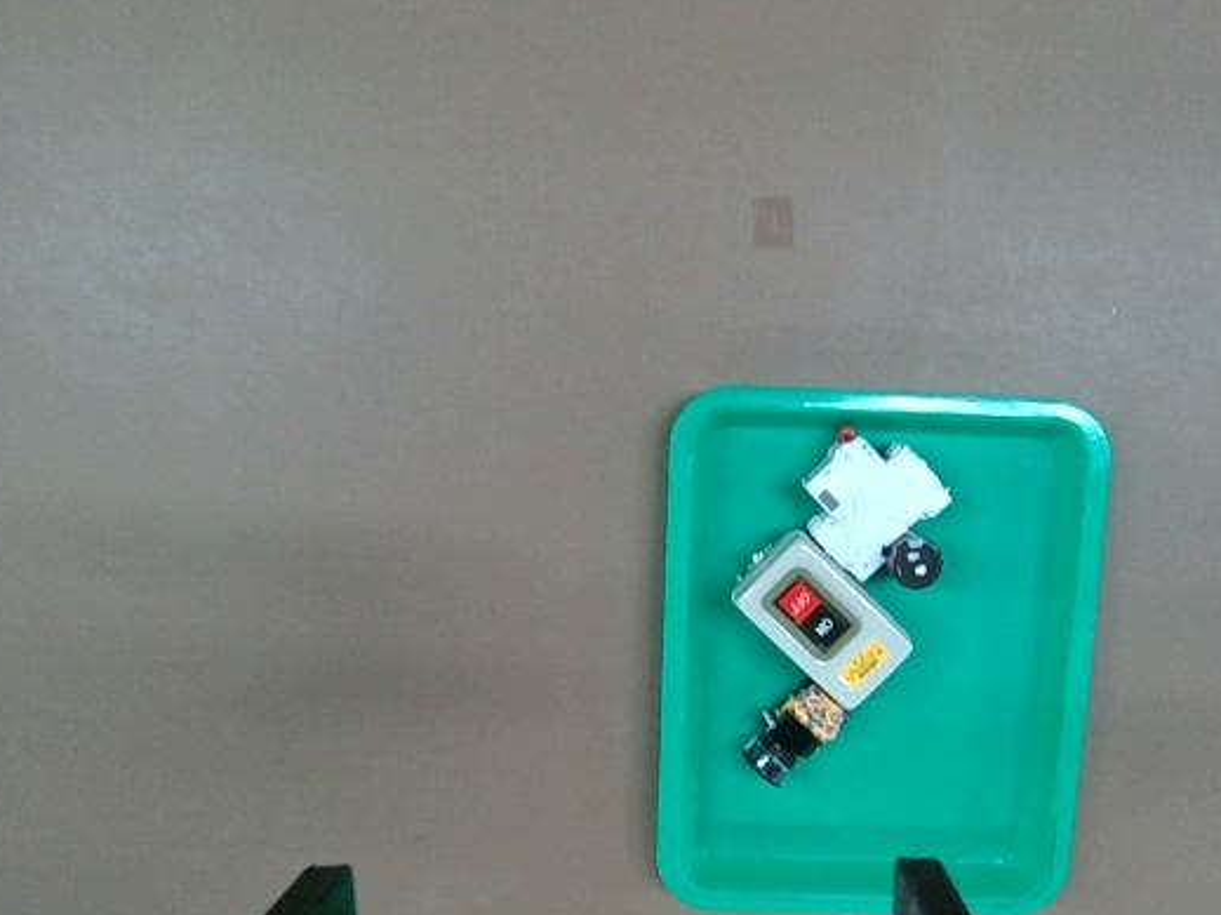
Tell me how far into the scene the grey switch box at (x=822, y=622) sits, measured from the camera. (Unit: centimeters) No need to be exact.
Looks like 53 cm.

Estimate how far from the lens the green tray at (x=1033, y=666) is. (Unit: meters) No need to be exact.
Approximately 0.58 m.

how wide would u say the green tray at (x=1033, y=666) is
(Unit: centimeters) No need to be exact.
Probably around 26 cm.

